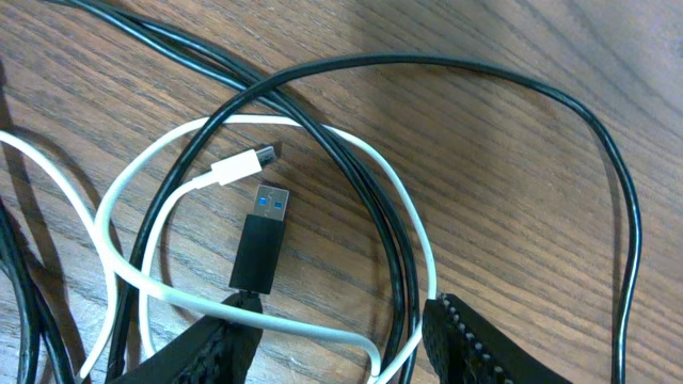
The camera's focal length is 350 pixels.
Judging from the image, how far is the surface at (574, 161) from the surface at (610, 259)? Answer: ~54 mm
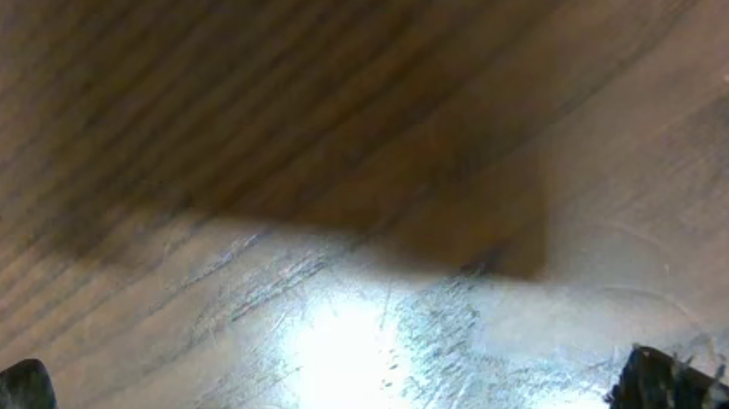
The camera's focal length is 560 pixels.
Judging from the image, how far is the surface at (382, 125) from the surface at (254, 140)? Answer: ~27 mm
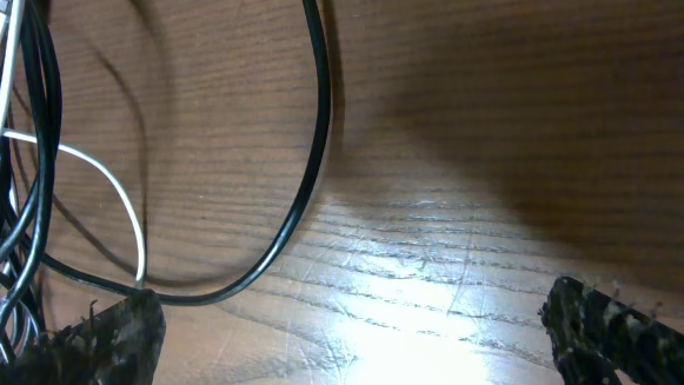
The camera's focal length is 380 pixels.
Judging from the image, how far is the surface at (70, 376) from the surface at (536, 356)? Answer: ~126 mm
